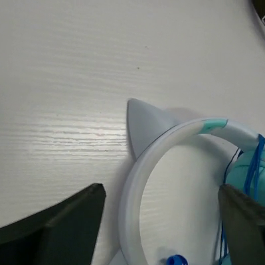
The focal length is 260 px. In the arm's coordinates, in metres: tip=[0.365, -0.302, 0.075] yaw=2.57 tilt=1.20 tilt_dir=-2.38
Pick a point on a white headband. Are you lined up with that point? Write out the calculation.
White headband: pixel (130, 217)
Going straight down, the gripper lands at: (121, 198)
Offset right in the image ≈ 0.007 m
Offset up in the image ≈ -0.015 m
Image right, in the arm's axes = (cos(yaw), sin(yaw)) = (cos(2.57), sin(2.57)) = (-0.841, 0.541)
Image up, in the arm's axes = (-sin(yaw), cos(yaw)) = (-0.541, -0.841)
Move = offset right × image right + offset up × image up = 0.007 × (-0.841, 0.541) + (-0.015) × (-0.541, -0.841) = (0.002, 0.016) m
Target = tip + move = (0.365, -0.302) + (0.002, 0.016) = (0.367, -0.286) m
Length of the move = √(0.002² + 0.016²) = 0.016 m
Lined up (within 0.02 m)? 0.016 < 0.02, so yes
